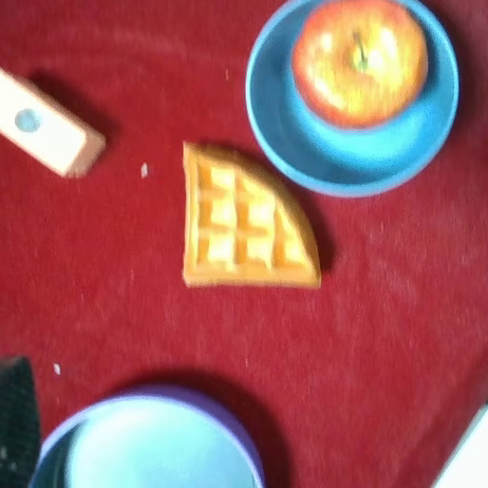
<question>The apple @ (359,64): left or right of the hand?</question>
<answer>right</answer>
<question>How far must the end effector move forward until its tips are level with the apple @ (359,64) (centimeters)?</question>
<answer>approx. 23.8 centimeters</answer>
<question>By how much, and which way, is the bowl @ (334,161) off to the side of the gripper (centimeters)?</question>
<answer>right by 2.8 centimeters</answer>
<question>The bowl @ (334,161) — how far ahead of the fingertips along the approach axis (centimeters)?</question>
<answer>approx. 28.0 centimeters</answer>
